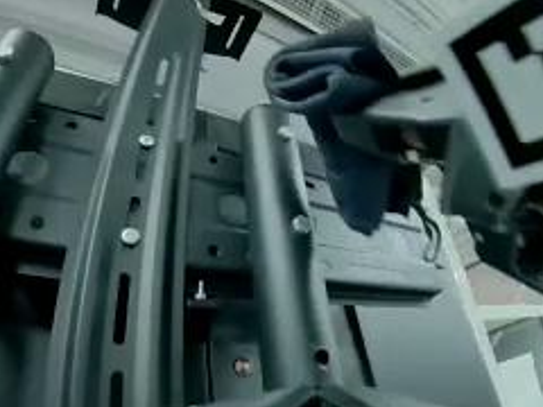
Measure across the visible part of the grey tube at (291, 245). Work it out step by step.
Physical span ≈ 4.1 cm
Endpoints: (253, 249), (314, 243)
Span in pixels = √((314 - 253)² + (249 - 243)²) = 61 px
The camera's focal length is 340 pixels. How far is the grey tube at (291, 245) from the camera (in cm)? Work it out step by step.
Depth = focal length · physical span / span in pixels = 340 · 4.1 / 61 = 22.9 cm
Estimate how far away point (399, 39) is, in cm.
168.1
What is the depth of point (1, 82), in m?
0.163
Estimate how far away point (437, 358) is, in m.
0.429
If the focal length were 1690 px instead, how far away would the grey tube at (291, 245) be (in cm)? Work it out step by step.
Depth = focal length · physical span / span in pixels = 1690 · 4.1 / 61 = 113.6 cm
